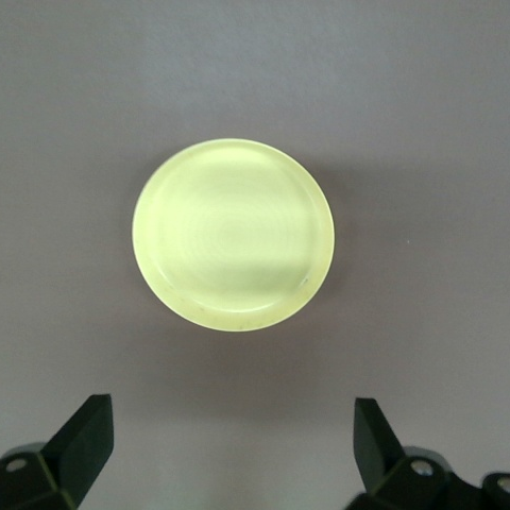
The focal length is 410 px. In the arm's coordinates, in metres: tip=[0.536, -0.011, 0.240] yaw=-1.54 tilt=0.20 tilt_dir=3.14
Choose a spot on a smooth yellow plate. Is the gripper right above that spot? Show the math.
Smooth yellow plate: at (232, 235)
Where the gripper would land: (251, 239)
Offset right in the picture ≈ -0.019 m
Offset up in the picture ≈ 0.005 m
Picture right, in the arm's axes = (cos(yaw), sin(yaw)) = (cos(-1.54), sin(-1.54)) = (0.031, -1.000)
Picture up, in the arm's axes = (-sin(yaw), cos(yaw)) = (1.000, 0.031)
Move = offset right · picture right + offset up · picture up = -0.019 · (0.031, -1.000) + 0.005 · (1.000, 0.031) = (0.004, 0.019) m
New position = tip + move = (0.536, -0.011) + (0.004, 0.019) = (0.540, 0.008) m
Distance to move = √(0.004² + 0.019²) = 0.019 m
Lined up (within 0.02 m)? 0.019 < 0.02, so yes
